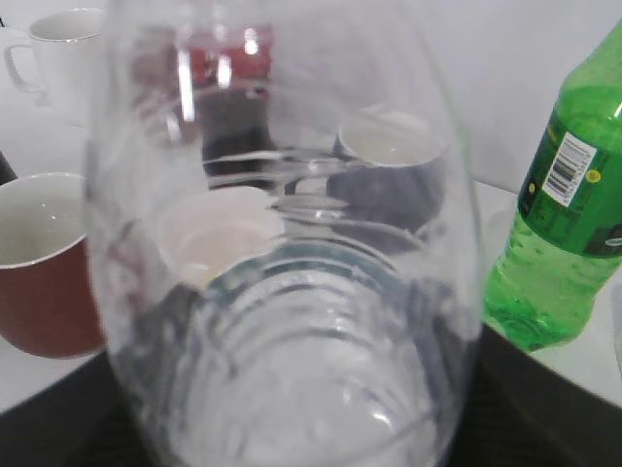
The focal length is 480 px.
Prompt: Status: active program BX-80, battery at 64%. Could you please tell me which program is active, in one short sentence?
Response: The active program is BX-80.

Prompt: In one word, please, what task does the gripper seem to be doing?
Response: Grasping

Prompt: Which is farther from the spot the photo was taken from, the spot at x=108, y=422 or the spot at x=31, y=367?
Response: spot at x=31, y=367

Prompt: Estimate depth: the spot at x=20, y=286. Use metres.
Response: 0.243

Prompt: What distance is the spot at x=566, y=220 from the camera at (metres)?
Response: 0.226

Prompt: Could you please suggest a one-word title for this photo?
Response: Drinkware

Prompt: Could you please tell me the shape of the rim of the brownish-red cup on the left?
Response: Round, like a circle

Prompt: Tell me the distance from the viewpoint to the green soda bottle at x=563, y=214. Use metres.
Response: 0.225

